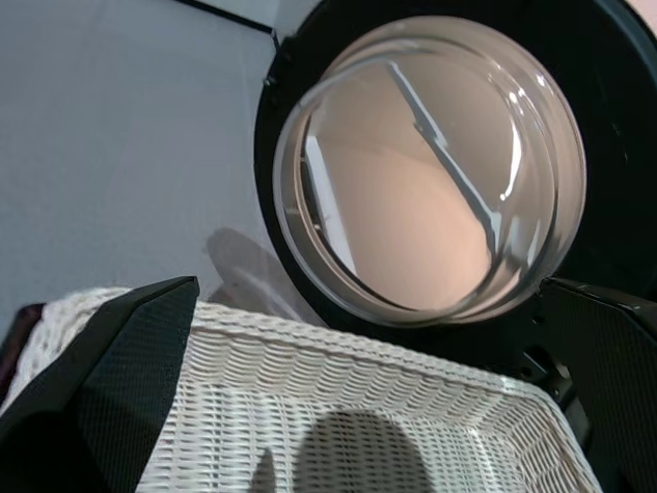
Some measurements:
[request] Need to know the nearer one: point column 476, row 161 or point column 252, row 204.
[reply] point column 476, row 161
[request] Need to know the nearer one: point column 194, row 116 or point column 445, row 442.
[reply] point column 445, row 442
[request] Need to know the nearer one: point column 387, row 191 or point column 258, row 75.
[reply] point column 387, row 191
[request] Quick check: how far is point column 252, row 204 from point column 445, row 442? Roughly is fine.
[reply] about 68 cm
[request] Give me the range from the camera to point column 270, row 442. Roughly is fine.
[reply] about 27 cm
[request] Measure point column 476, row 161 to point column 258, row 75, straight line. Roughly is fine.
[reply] about 120 cm
